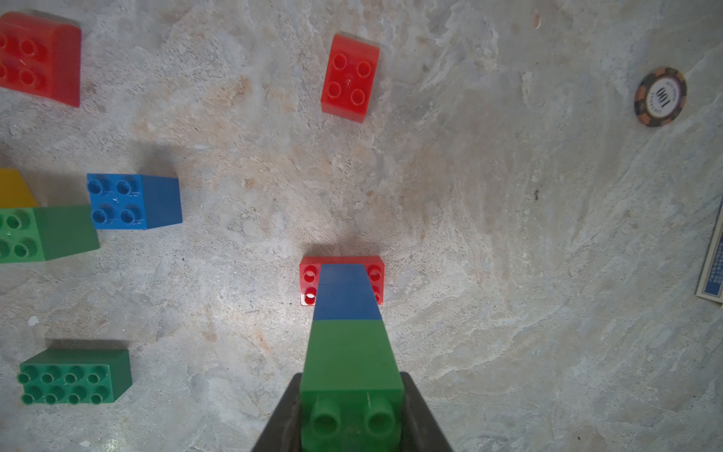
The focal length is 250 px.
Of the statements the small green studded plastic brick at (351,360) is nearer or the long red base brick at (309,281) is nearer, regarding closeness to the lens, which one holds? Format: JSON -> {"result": "the small green studded plastic brick is nearer"}
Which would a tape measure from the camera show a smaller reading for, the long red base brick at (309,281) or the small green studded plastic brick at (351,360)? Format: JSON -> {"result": "the small green studded plastic brick"}
